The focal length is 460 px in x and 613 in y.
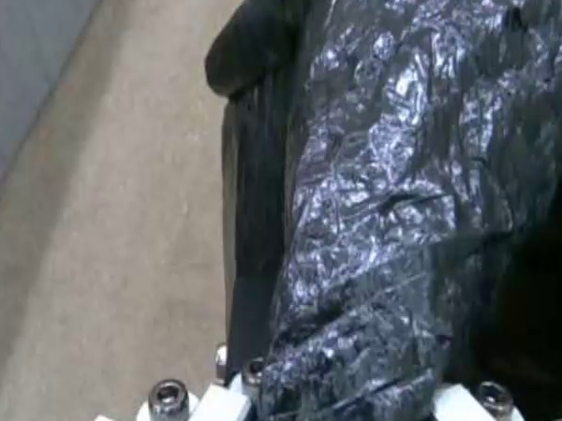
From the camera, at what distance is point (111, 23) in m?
0.616

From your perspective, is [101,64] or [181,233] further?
[101,64]

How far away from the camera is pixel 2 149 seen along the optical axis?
51.0 cm

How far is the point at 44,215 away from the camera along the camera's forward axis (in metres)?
0.506

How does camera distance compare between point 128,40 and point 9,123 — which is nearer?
point 9,123

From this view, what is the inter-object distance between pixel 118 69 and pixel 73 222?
0.549ft

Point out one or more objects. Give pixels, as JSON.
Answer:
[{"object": "crinkled black bag", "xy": [368, 224]}]

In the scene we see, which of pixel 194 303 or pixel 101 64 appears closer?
pixel 194 303

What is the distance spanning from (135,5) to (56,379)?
15.17 inches

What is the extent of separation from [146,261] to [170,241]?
0.030 metres

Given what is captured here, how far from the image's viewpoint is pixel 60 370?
0.435m

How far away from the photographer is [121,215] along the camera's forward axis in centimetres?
50.0

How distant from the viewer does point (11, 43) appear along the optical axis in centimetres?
48.7

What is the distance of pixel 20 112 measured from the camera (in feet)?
1.725

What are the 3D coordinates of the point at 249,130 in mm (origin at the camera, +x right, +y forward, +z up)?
(-10, 152, 19)

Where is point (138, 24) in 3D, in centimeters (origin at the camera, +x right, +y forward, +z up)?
(-18.9, 61.1, 18.3)

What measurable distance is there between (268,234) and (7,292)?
437 mm

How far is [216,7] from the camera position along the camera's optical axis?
0.615 m
